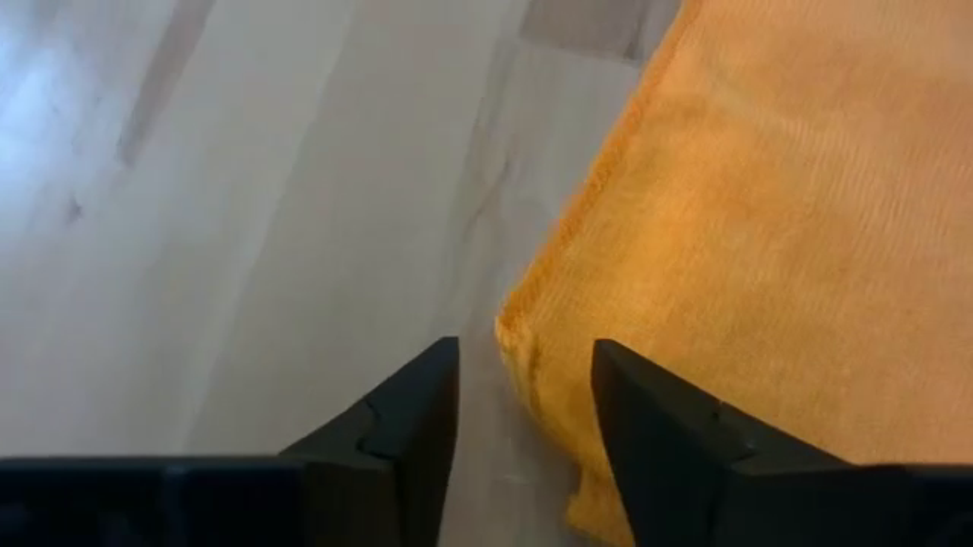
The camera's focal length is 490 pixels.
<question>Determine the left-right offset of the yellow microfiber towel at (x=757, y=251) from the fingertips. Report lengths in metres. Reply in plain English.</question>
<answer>For the fingers to line up with the yellow microfiber towel at (x=757, y=251), the hand should shift 0.061 metres right.</answer>
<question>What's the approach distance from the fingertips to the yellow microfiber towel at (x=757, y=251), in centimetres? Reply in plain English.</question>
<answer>Measured along the approach axis, the fingertips are short of the yellow microfiber towel at (x=757, y=251) by 2.8 centimetres.</answer>
